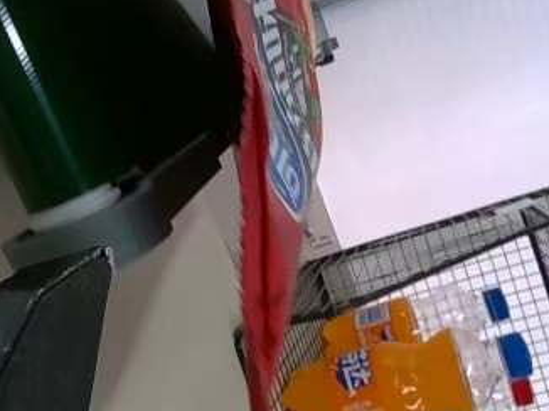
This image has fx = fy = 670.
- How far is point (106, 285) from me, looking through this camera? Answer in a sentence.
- The z-distance from the camera to point (106, 285) is 10.6 centimetres.
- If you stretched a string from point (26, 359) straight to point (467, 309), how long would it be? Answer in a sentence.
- As the crow flies, point (26, 359) to point (467, 309) is 48.8 centimetres.
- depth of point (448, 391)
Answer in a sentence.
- The camera sees point (448, 391) at a depth of 44.6 centimetres.
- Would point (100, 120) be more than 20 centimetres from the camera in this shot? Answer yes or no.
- no
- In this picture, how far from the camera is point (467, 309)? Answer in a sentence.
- Point (467, 309) sits 52.0 centimetres from the camera.
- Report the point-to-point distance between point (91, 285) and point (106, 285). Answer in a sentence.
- Measured in 3D, the distance from point (91, 285) to point (106, 285) is 0.8 centimetres.
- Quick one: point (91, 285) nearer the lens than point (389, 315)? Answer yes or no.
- yes
